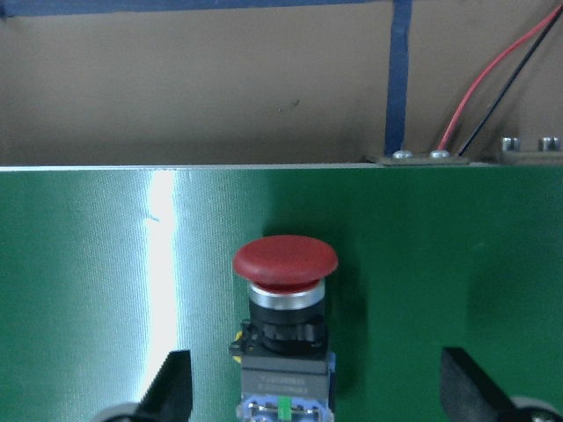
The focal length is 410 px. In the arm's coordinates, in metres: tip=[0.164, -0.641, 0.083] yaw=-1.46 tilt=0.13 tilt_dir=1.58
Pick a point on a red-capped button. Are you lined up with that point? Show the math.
Red-capped button: pixel (284, 263)
Where the gripper would land: (313, 358)
Offset right in the picture: about -0.009 m
Offset up in the picture: about 0.040 m
Picture right, in the arm's axes = (cos(yaw), sin(yaw)) = (cos(-1.46), sin(-1.46)) = (0.111, -0.994)
Picture up, in the arm's axes = (-sin(yaw), cos(yaw)) = (0.994, 0.111)
Move = offset right * picture right + offset up * picture up = -0.009 * (0.111, -0.994) + 0.040 * (0.994, 0.111) = (0.039, 0.013) m
New position = tip + move = (0.164, -0.641) + (0.039, 0.013) = (0.203, -0.628) m
Distance to move = sqrt(0.039^2 + 0.013^2) = 0.041 m
Lined up (within 0.02 m)? 0.041 >= 0.02, so no
